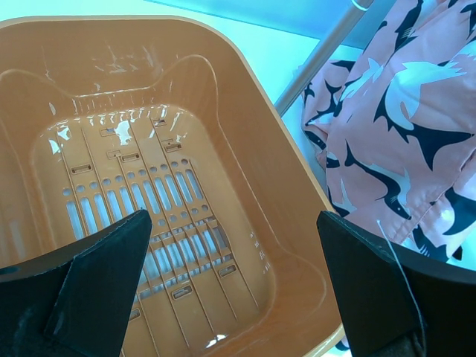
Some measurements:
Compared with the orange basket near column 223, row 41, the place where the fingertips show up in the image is lower.
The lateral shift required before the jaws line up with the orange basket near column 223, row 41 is 1.9 cm to the left.
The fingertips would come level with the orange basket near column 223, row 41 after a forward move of 27.6 cm.
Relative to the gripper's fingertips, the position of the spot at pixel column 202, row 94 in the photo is higher.
